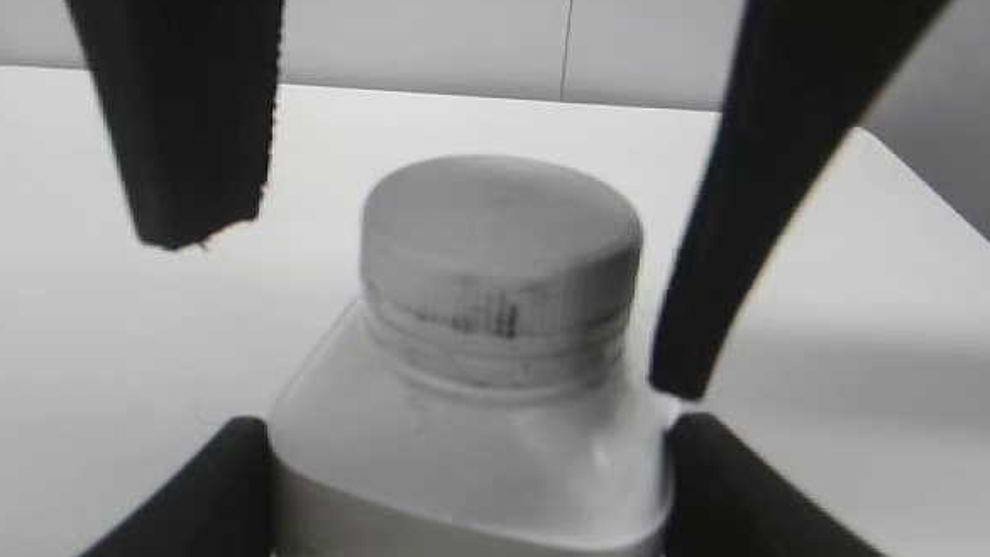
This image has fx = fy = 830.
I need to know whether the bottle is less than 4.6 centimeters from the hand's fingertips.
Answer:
Yes
